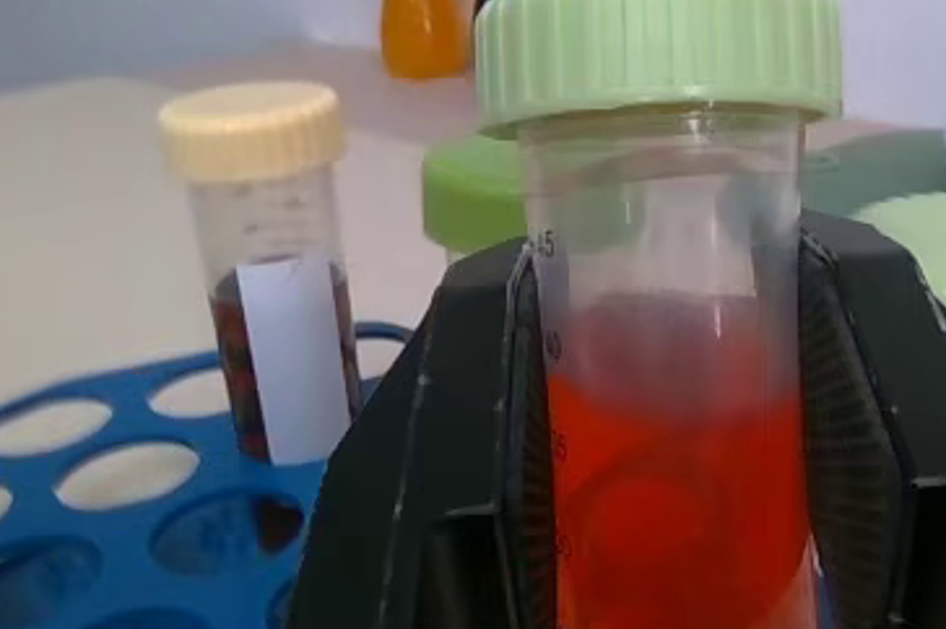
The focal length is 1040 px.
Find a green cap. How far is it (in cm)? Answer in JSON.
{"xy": [674, 29], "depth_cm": 8.1}
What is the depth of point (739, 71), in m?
0.082
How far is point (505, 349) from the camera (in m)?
0.079
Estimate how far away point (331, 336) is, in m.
0.210
